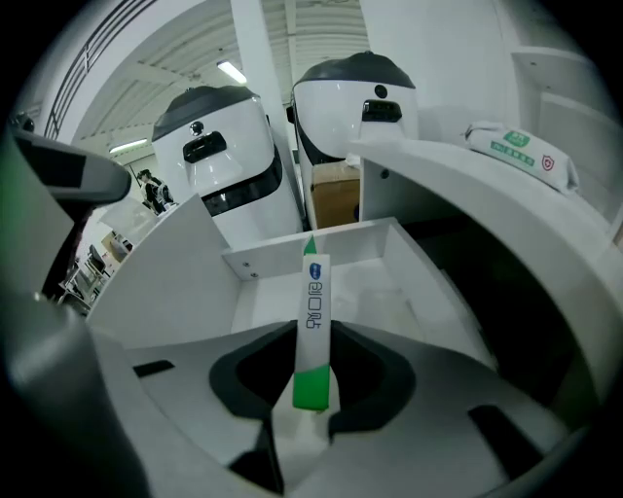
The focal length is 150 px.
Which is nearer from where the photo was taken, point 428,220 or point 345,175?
point 428,220

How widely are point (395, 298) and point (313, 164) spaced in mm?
599

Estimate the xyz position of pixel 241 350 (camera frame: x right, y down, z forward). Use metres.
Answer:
(-0.036, 0.051, 0.060)

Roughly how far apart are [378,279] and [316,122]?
59.5cm

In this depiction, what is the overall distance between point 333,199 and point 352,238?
5.60 inches

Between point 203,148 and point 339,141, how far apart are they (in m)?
0.51

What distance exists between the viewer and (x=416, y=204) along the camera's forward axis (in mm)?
230

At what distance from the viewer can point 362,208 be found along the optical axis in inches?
9.26

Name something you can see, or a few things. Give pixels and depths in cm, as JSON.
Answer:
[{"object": "open white drawer", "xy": [400, 282], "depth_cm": 21.9}]

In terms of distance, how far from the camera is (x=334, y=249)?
248 millimetres

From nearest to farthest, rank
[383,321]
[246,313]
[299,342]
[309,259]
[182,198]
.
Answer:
[299,342] < [309,259] < [383,321] < [246,313] < [182,198]

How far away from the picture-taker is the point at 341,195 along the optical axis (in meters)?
0.33

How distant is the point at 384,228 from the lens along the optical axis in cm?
23.1

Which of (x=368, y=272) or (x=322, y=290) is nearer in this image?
(x=322, y=290)

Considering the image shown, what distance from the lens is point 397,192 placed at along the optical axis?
21.4cm

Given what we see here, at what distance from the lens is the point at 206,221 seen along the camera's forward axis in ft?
0.69

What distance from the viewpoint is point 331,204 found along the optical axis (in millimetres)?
349

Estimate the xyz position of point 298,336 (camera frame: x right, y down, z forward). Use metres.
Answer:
(-0.011, 0.064, 0.096)
